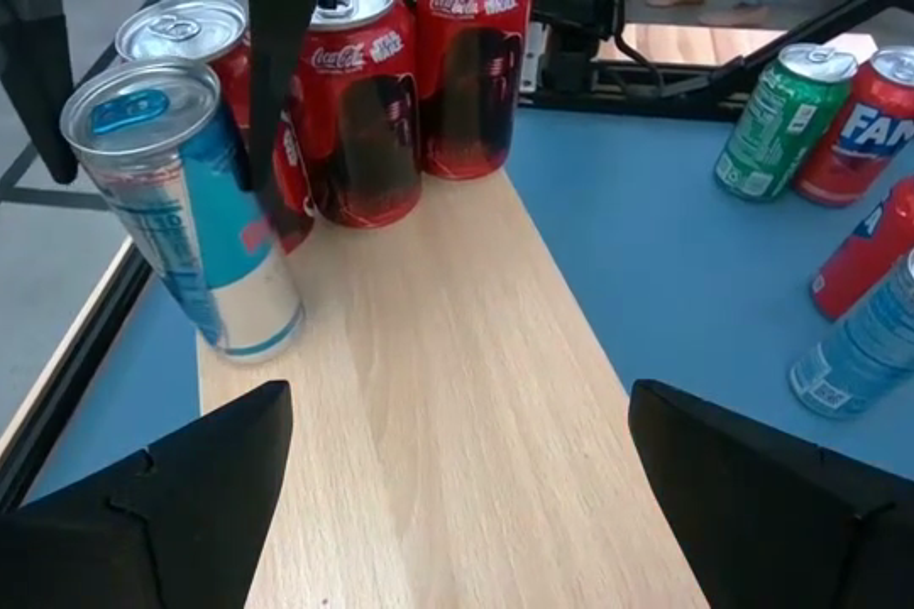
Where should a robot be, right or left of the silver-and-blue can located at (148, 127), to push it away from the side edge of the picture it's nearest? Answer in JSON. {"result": "left"}
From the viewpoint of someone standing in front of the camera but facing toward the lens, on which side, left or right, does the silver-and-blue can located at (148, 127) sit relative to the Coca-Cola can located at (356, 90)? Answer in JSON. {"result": "right"}
